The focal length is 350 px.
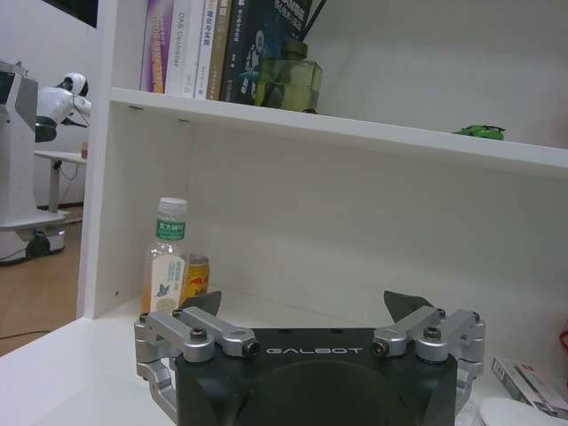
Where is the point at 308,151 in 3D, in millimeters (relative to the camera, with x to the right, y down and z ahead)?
(44, -122, 654)

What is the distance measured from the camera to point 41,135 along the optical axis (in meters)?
2.51

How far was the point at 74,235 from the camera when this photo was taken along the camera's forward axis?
3246 mm

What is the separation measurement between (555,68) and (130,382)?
2.477 ft

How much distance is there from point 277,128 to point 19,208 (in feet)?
8.76

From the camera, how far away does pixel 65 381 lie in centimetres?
39.9

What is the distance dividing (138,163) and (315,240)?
1.122 ft

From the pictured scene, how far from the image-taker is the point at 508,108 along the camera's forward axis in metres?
0.56

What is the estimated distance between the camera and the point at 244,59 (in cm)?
48.5

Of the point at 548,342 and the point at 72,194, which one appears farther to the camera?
the point at 72,194

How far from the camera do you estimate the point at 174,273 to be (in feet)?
1.65

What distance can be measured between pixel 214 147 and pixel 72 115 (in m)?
3.15

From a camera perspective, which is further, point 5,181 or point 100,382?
point 5,181

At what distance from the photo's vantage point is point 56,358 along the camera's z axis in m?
0.43

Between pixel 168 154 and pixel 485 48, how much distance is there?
1.863 feet

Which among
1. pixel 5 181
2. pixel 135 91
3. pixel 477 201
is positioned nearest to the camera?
pixel 135 91

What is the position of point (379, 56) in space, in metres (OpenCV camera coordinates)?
(0.165, -0.280, 0.605)

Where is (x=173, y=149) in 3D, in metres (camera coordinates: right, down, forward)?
(-0.207, -0.125, 0.649)

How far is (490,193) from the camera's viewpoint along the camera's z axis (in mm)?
587

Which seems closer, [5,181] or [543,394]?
[543,394]

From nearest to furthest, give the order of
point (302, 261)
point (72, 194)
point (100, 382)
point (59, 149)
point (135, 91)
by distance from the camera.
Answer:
point (100, 382), point (135, 91), point (302, 261), point (59, 149), point (72, 194)

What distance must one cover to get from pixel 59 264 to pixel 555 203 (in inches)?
114.79

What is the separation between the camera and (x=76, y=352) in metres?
0.45
